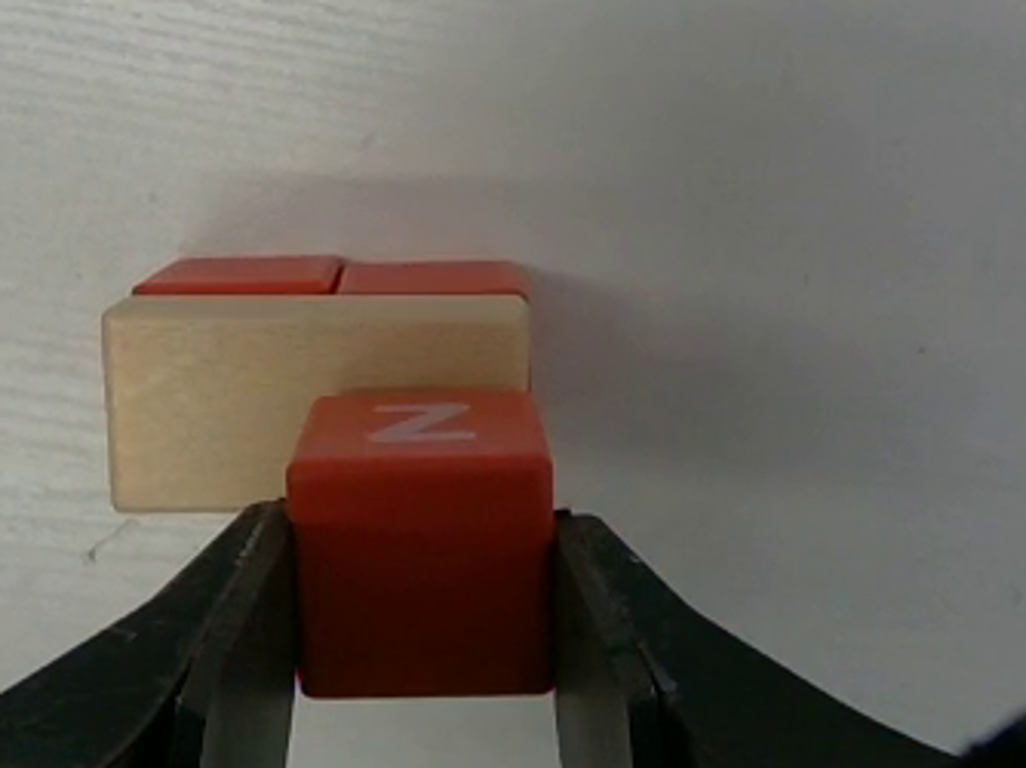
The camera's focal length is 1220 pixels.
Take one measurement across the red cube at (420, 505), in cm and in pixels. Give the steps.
Real size ≈ 3.8 cm
Edge pixels: (420, 391), (420, 695)
Apparent size = 695 − 391 = 304 px
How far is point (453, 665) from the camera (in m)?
0.138
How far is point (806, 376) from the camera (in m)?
0.209
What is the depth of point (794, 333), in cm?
20.7
